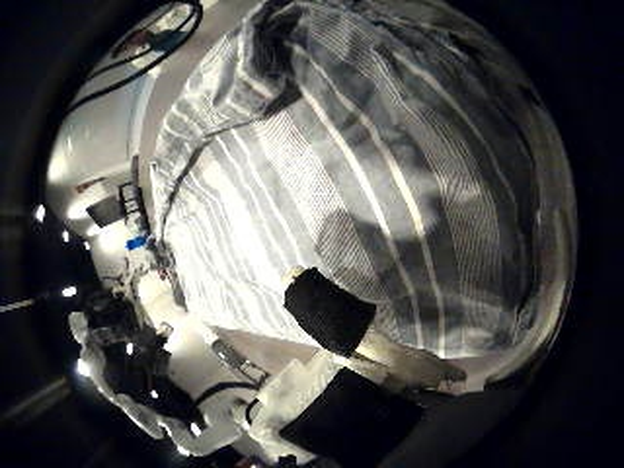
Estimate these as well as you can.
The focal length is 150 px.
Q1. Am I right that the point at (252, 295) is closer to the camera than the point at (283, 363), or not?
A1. Yep

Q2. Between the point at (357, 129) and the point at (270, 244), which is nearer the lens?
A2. The point at (357, 129)

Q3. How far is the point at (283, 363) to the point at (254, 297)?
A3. 20.1 centimetres

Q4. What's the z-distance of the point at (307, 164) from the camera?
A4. 7.6 centimetres

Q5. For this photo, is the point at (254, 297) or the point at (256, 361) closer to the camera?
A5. The point at (254, 297)

